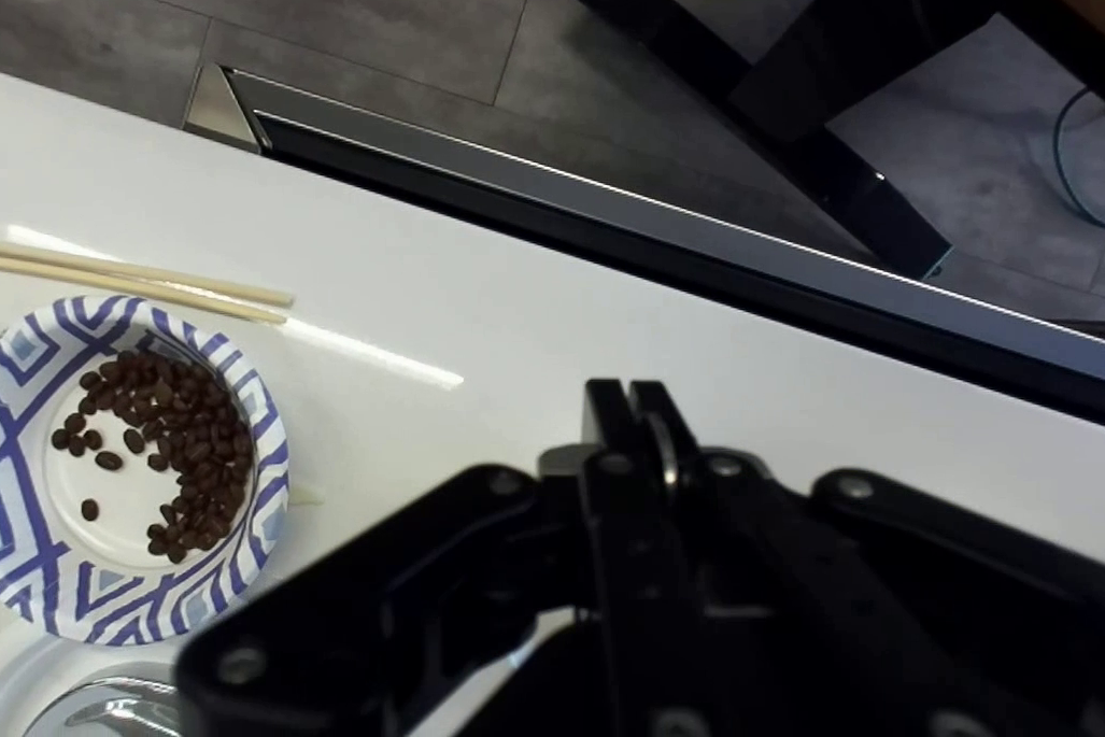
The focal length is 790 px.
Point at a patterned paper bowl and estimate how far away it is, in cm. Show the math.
Location: (72, 573)
Edges: (44, 628), (179, 321)
Apparent size = sqrt((179 - 44)^2 + (628 - 321)^2) = 335 px
Actual size: about 14.3 cm
Distance from the camera = focal length * actual size / apparent size = 790 * 14.3 / 335 = 33.7 cm
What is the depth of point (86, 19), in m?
1.199
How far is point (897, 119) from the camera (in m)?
1.120
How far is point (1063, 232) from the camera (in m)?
1.115
